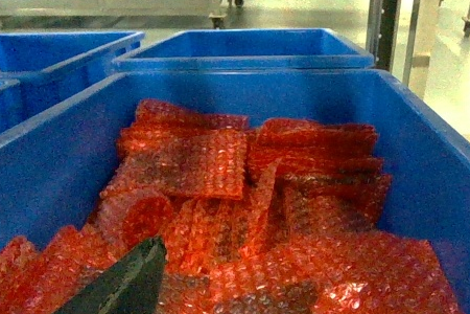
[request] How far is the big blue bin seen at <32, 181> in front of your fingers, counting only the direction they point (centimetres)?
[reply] ~19.1 centimetres
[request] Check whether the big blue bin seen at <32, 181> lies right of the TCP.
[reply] no
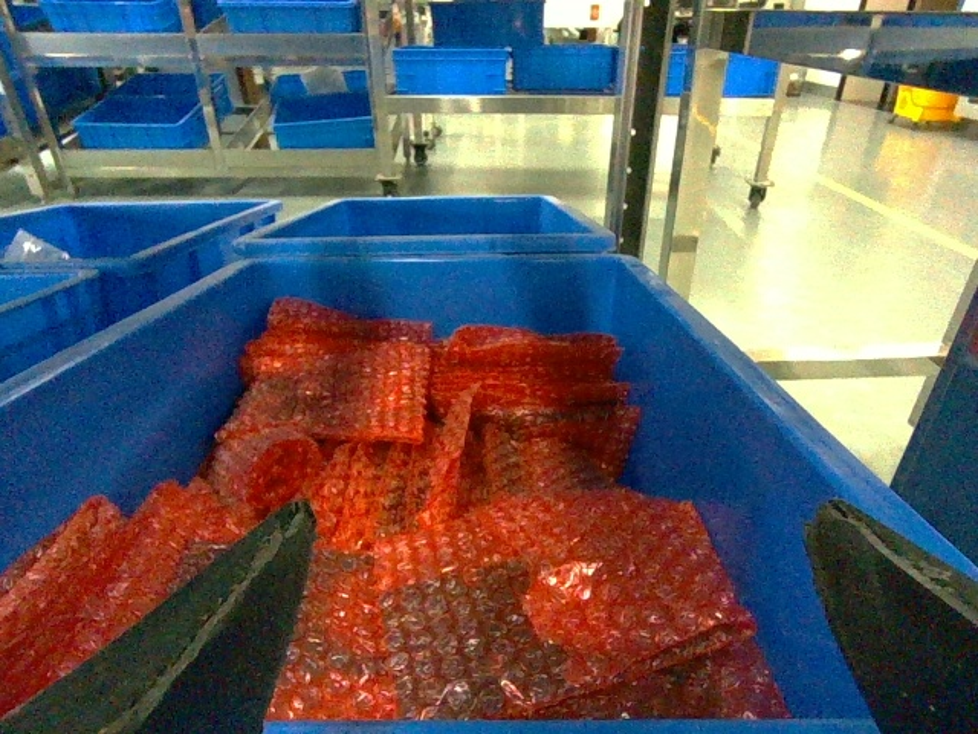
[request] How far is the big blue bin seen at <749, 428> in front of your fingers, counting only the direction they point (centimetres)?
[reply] ~14.4 centimetres
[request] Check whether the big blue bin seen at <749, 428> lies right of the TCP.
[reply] yes
